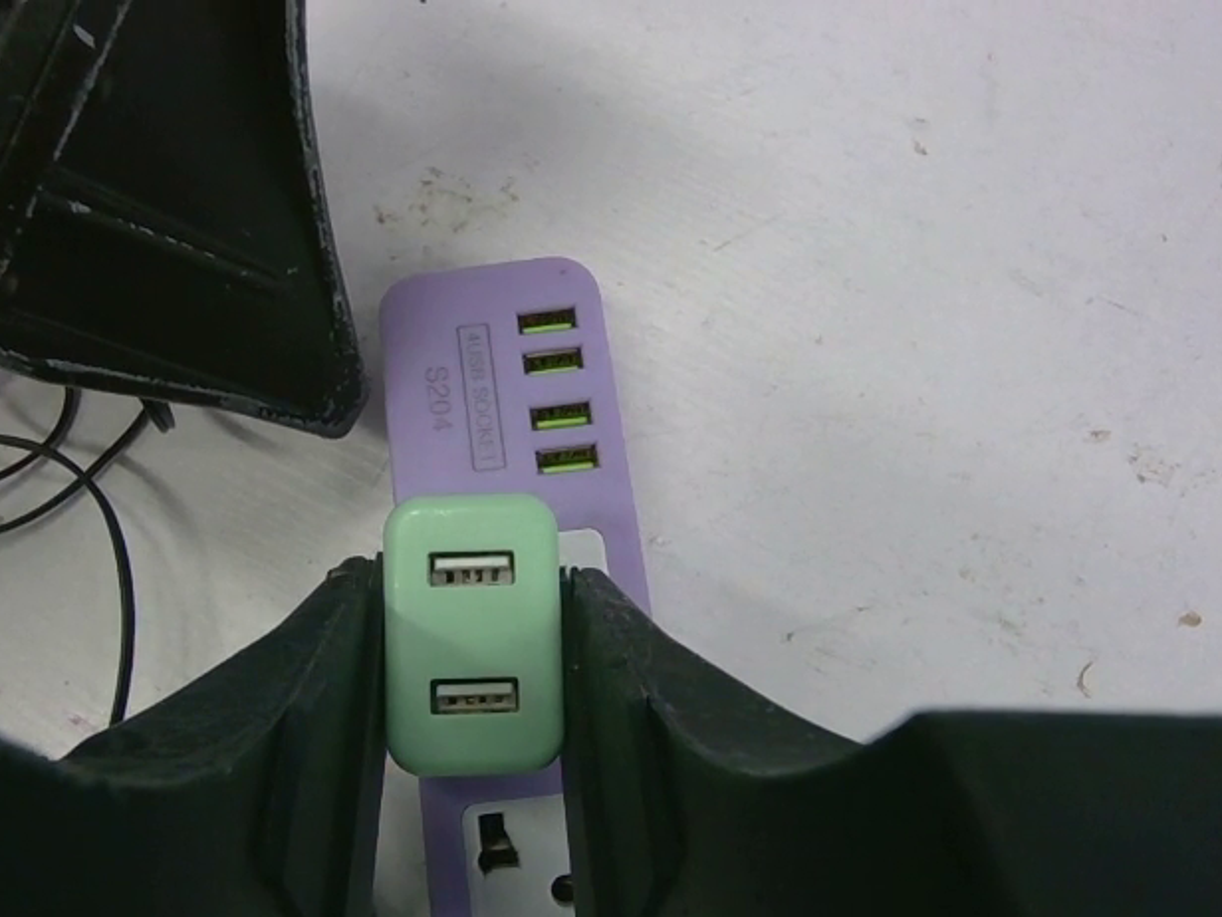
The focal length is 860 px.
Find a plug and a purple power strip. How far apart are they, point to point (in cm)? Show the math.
Plug: at (475, 723), depth ~ 11.9 cm
Purple power strip: at (463, 395), depth ~ 18.1 cm
Difference in the image plane ~ 5.1 cm
Depth difference = 18.1 - 11.9 = 6.2 cm
Distance = sqrt(difference in the image plane**2 + depth difference**2) = sqrt(5.1**2 + 6.2**2) = 8.0 cm
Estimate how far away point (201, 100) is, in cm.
12.8
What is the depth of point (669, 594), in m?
0.199
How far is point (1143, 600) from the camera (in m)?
0.195
